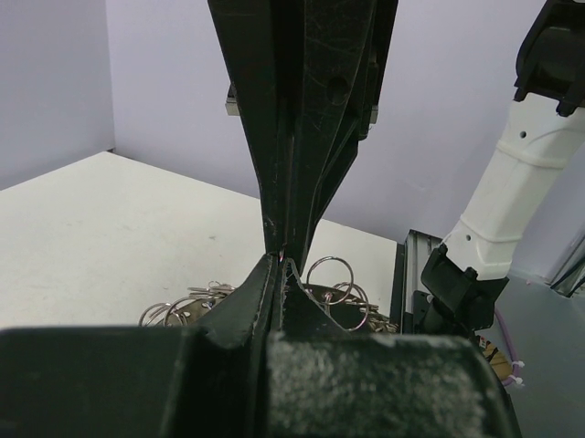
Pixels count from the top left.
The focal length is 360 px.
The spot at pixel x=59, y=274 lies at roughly 49 cm from the camera.
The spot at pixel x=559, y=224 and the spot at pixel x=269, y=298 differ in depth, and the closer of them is the spot at pixel x=269, y=298.
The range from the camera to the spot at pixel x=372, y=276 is 61 cm.
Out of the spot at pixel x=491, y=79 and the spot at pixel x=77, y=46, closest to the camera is the spot at pixel x=491, y=79.
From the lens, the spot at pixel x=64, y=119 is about 73 cm away.
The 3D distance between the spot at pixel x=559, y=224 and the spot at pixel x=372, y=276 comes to 37 cm.
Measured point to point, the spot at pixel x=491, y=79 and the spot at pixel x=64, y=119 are 81 cm apart.
